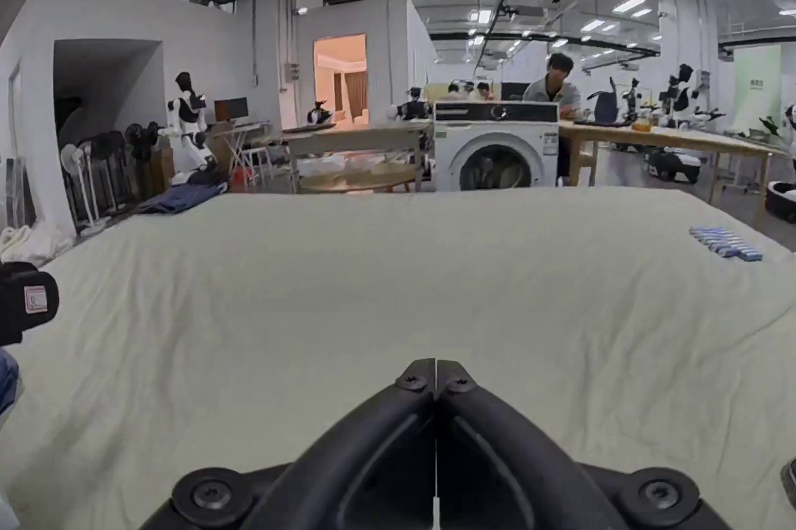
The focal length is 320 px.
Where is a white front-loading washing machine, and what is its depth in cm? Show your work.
Pixel: (489, 146)
Endpoints: (434, 145), (558, 145)
Apparent span = 558 − 434 = 124 px
True span ≈ 58.3 cm
Depth = focal length × true span / apparent span = 320 × 58.3 / 124 = 150.5 cm
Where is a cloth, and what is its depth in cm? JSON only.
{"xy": [179, 198], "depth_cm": 87.7}
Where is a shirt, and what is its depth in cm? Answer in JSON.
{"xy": [539, 92], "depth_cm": 238.7}
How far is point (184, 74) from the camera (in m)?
2.741
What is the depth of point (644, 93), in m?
5.596
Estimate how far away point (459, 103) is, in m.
1.401
